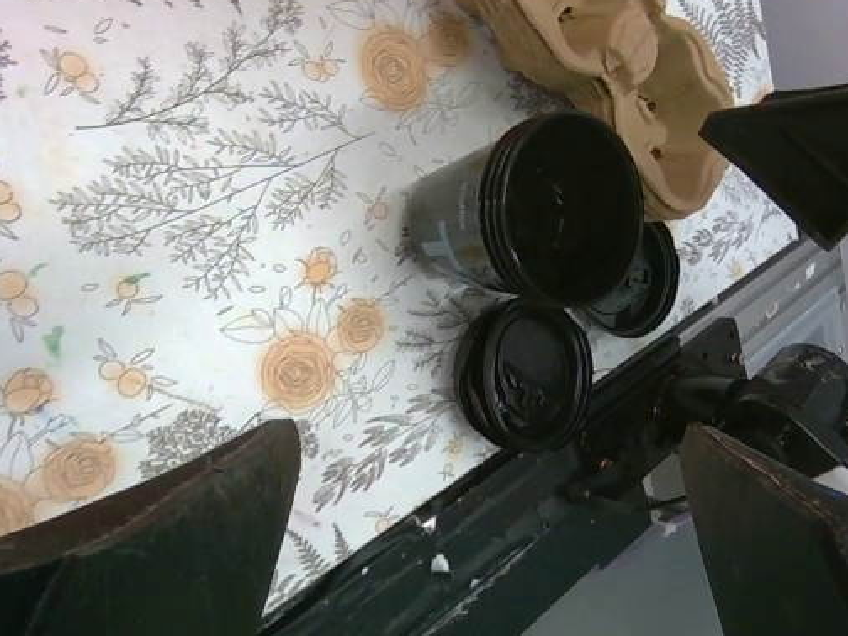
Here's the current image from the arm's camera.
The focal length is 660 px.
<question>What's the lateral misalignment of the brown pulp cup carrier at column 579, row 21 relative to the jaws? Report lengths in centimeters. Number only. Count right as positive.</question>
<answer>4.7</answer>
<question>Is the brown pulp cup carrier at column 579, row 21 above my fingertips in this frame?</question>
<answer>yes</answer>
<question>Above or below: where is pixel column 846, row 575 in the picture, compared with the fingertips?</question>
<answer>below</answer>
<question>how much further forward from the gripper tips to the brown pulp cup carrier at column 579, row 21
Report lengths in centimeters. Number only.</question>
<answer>31.1</answer>
